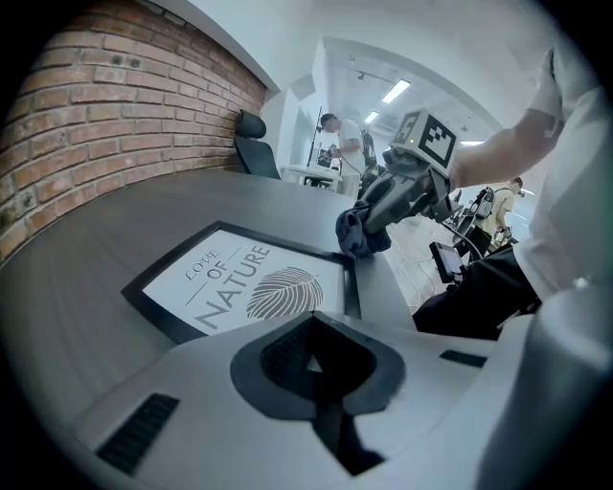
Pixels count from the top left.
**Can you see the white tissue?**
no

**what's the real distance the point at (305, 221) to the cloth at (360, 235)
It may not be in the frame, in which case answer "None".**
12.2 centimetres

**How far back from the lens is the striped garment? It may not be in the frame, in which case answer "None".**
None

